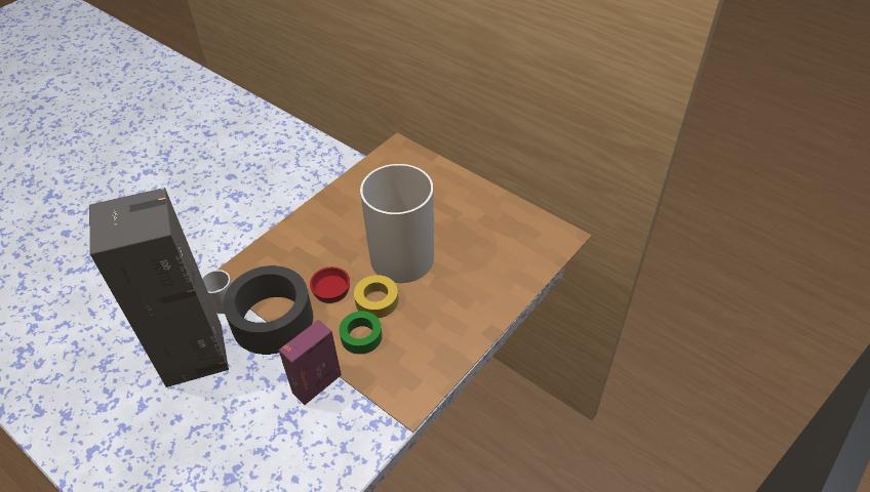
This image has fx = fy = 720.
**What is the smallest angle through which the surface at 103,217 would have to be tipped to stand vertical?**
Approximately 90°.

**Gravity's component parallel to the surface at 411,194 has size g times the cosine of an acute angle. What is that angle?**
Approximately 0°.

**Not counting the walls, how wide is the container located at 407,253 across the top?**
Approximately 9 centimetres.

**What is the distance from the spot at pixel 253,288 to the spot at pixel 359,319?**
Approximately 14 centimetres.

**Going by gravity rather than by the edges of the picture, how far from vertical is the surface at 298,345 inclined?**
Approximately 90°.

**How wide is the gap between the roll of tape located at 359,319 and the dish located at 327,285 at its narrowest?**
Approximately 4 centimetres.

